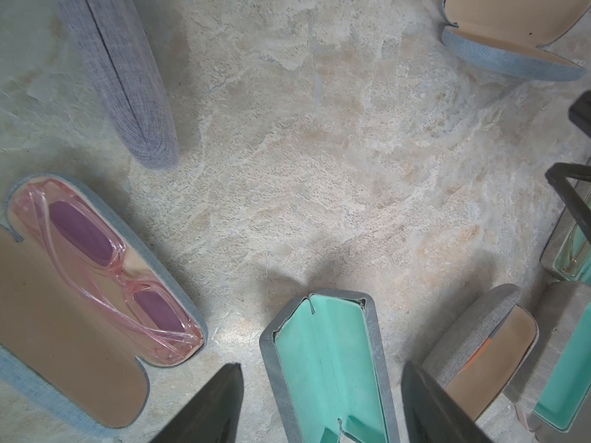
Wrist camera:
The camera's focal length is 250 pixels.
1. How far to the side of the end effector does the open teal case at 332,387 lie?
0.009 m right, approximately.
2. Robot self-check: advance 0.2 m in gripper direction; still short of the open teal case at 332,387? Yes or no?
No.
